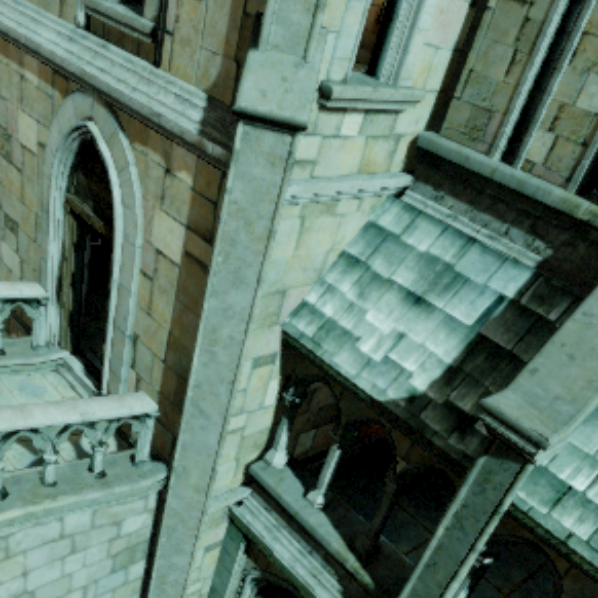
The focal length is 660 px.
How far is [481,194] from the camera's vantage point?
8.05 metres

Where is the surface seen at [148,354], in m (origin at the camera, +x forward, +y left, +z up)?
(8.55, 2.00, -0.76)

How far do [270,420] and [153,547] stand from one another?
2705mm

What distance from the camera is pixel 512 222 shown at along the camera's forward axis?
783cm

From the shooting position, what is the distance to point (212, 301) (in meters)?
7.17

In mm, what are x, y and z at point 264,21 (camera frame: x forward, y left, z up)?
(6321, 352, 2331)

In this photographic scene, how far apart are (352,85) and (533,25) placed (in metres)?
1.91

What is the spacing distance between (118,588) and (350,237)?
618 cm

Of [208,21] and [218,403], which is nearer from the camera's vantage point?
[208,21]

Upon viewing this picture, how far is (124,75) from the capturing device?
8078mm

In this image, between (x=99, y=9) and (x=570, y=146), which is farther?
(x=99, y=9)

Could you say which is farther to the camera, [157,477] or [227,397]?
[157,477]

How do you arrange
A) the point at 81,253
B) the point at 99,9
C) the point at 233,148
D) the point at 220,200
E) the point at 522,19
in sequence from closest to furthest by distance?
the point at 233,148 < the point at 220,200 < the point at 522,19 < the point at 99,9 < the point at 81,253

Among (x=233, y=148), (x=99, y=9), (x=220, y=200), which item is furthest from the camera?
(x=99, y=9)

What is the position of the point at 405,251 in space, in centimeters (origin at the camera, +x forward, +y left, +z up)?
(826, -122, 48)

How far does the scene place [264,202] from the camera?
6.72 metres

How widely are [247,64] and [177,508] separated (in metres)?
5.46

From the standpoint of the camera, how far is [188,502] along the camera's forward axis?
8.46 metres

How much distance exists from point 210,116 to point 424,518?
7228mm

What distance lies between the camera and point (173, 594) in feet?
30.5

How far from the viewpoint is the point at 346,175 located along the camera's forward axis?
7.95 meters

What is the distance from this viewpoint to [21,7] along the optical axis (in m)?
9.69

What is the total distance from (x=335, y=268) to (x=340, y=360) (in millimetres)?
1257
